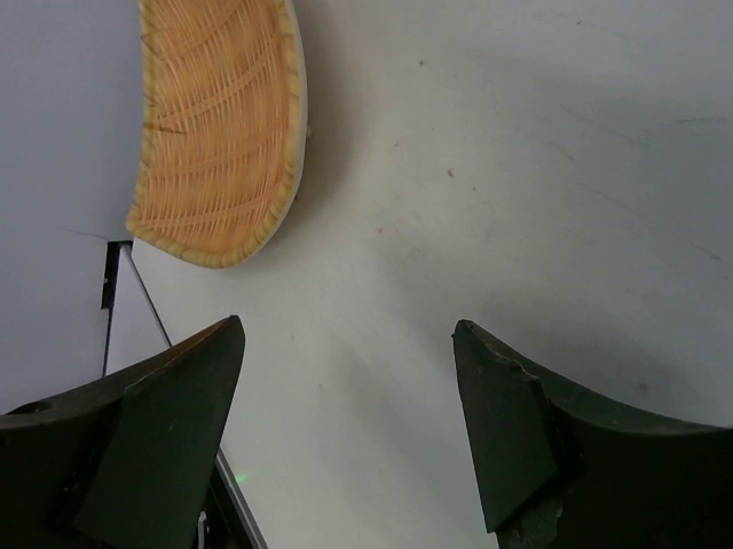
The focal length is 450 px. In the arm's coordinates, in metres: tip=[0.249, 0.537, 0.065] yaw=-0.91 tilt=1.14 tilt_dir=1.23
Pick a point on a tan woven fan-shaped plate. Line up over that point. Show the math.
Tan woven fan-shaped plate: pixel (217, 126)
Spot straight below the gripper: (430, 323)
Gap right in the picture ≈ -0.171 m
Gap up in the picture ≈ 0.115 m
Picture right, in the arm's axes = (cos(yaw), sin(yaw)) = (cos(-0.91), sin(-0.91)) = (0.614, -0.790)
Picture up, in the arm's axes = (-sin(yaw), cos(yaw)) = (0.790, 0.614)
Move = gap right * picture right + gap up * picture up = -0.171 * (0.614, -0.790) + 0.115 * (0.790, 0.614) = (-0.014, 0.206) m
New position = tip + move = (0.249, 0.537) + (-0.014, 0.206) = (0.235, 0.743) m
Distance to move = sqrt((-0.014)^2 + 0.206^2) = 0.206 m
Lined up before the move (within 0.02 m)? 0.206 >= 0.02, so no
